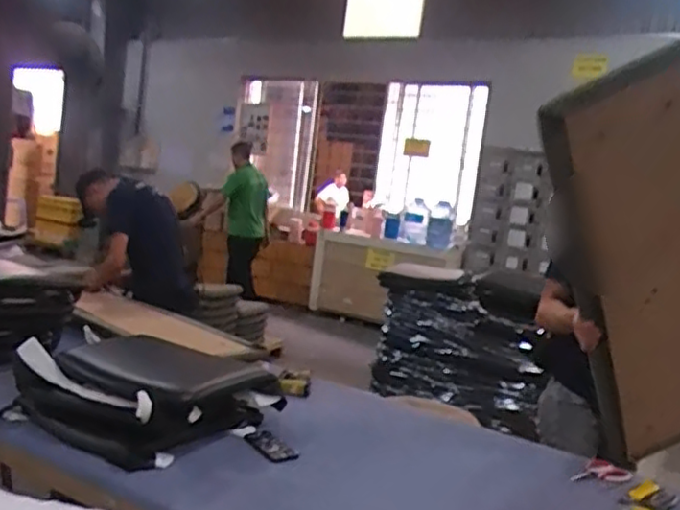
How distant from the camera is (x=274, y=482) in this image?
4.913 ft

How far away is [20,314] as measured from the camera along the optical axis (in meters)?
1.99

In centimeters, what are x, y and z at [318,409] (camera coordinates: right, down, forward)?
(-6.9, 49.8, 213.8)

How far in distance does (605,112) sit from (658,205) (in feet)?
1.00

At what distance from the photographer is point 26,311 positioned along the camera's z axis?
6.527 ft

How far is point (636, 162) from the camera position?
5.075 ft

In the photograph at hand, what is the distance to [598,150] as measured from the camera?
150.7 cm

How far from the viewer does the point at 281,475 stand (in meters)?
1.53

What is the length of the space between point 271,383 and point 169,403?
32.5 cm

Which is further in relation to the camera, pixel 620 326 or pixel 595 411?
pixel 595 411

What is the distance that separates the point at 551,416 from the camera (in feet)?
6.77

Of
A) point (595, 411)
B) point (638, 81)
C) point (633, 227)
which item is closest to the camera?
point (638, 81)

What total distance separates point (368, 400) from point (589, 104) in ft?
3.85

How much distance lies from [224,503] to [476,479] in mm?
702

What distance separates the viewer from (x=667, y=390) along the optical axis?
1.88 meters

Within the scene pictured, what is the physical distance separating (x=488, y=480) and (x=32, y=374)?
1201mm

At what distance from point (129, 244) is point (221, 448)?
127.9 centimetres

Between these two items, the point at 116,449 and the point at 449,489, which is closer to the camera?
the point at 116,449

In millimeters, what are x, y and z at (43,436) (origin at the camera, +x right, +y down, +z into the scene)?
(-729, 447, 1609)

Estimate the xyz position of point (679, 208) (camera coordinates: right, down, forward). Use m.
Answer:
(0.808, -0.111, 1.619)

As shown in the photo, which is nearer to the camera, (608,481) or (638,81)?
(638,81)

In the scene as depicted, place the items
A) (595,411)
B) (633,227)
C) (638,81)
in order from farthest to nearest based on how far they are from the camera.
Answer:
(595,411)
(633,227)
(638,81)

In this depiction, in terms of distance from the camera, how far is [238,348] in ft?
7.64
